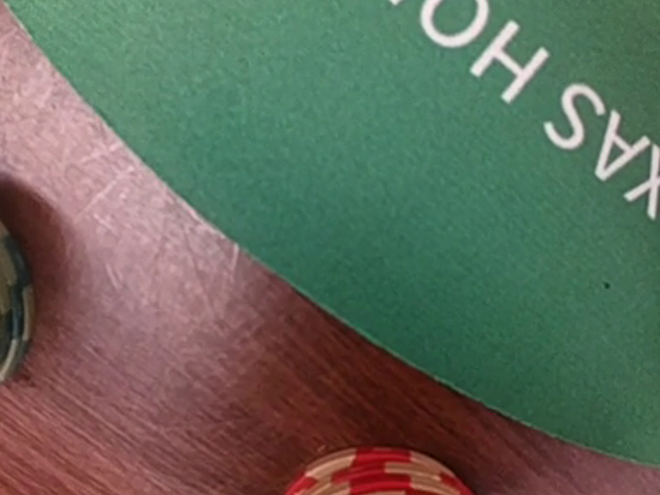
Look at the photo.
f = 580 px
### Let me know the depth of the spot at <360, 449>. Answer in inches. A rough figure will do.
About 4 in from the camera.

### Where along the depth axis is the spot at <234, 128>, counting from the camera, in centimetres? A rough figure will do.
Roughly 9 cm.

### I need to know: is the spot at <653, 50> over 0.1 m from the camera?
no

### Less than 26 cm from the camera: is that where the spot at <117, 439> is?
yes

